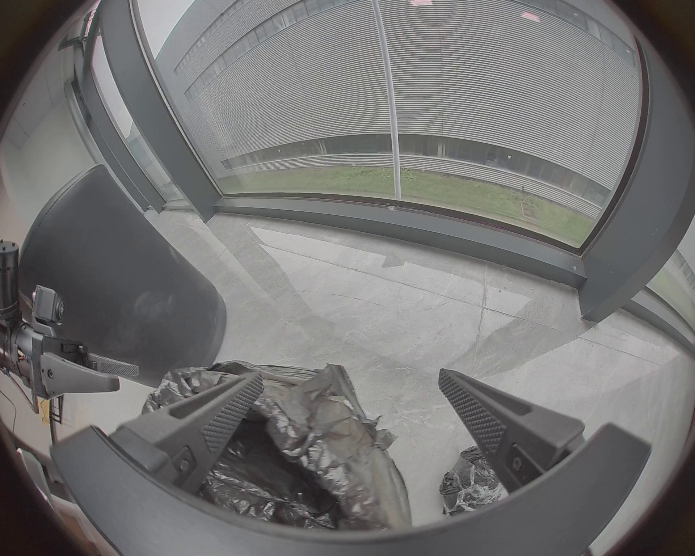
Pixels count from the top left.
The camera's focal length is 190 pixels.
The spot at (392, 425) is at a depth of 24.6 cm.
The spot at (483, 161) appears at a camera distance of 28.8 cm.
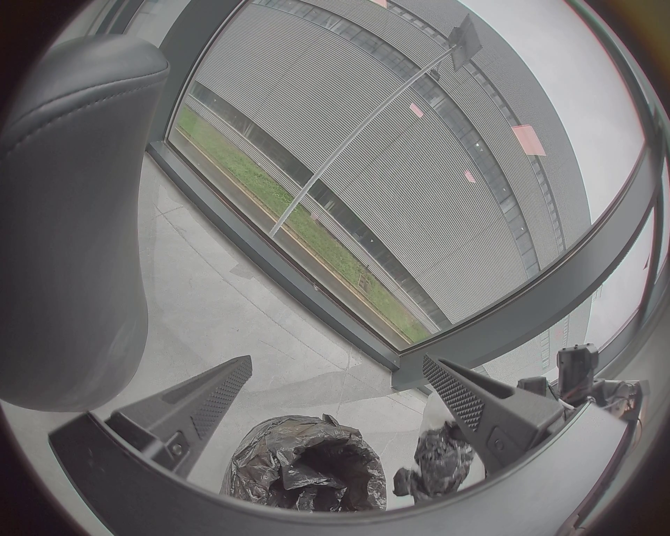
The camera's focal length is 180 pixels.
The spot at (202, 198) is at a depth of 50.1 cm.
The spot at (342, 111) appears at a camera distance of 36.7 cm.
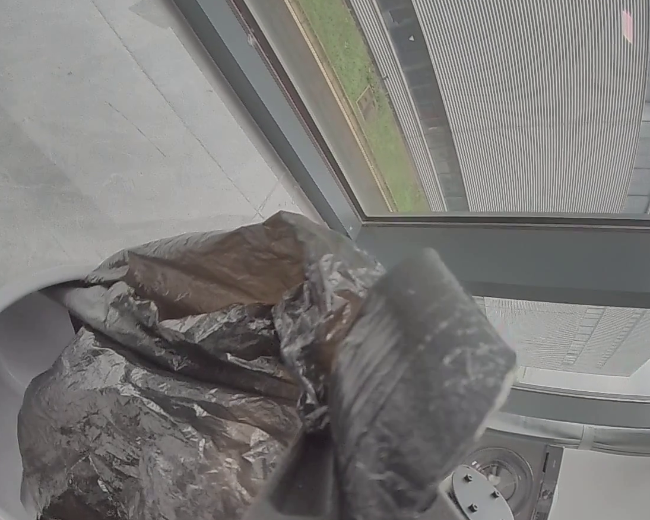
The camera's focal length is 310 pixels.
The spot at (539, 449) is at a depth of 144.0 cm.
The spot at (558, 176) appears at a camera distance of 46.4 cm.
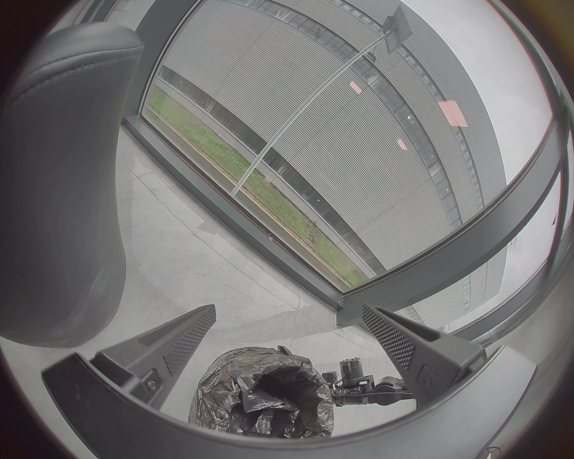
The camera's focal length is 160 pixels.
The spot at (323, 359) is at a depth of 51.2 cm.
The spot at (361, 141) appears at a camera distance of 39.6 cm.
